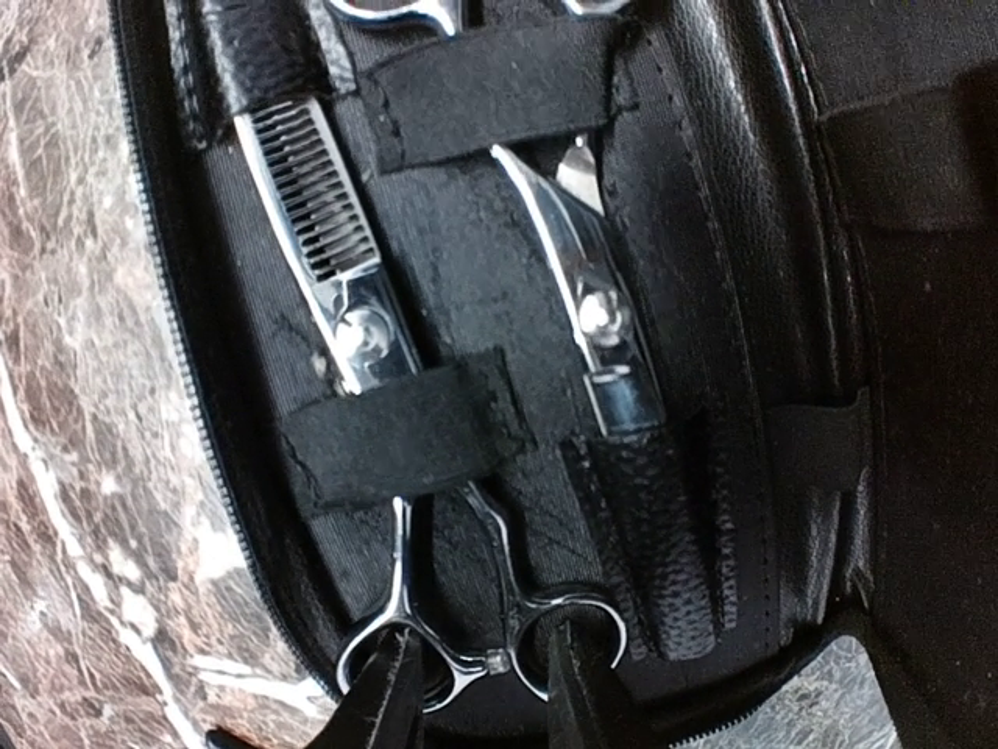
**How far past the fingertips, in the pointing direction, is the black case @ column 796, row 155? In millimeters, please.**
About 19 mm, forward only.

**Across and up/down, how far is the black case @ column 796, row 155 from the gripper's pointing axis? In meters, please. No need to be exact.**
Go 0.05 m to the right and 0.09 m up.

